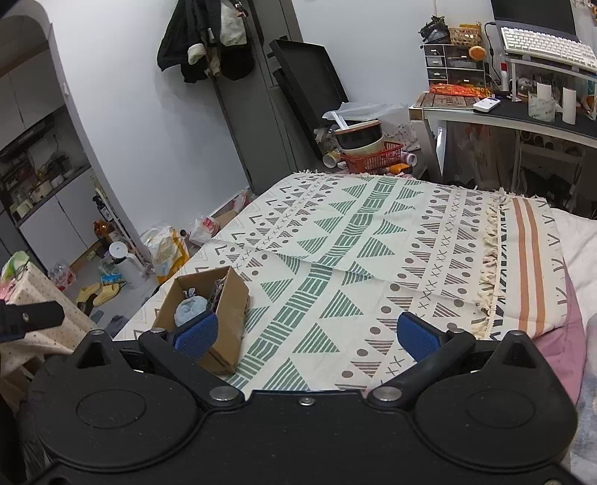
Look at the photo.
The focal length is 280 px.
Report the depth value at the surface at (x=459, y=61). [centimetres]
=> Looks like 67.5 cm.
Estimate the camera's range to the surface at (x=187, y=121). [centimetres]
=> 147.1 cm, roughly.
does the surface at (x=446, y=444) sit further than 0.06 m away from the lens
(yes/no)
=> No
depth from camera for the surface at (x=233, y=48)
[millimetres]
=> About 1148 mm from the camera.
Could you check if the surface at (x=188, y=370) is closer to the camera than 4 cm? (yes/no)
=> No
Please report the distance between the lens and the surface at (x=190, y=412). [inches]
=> The camera is 1.9 in from the surface at (x=190, y=412).
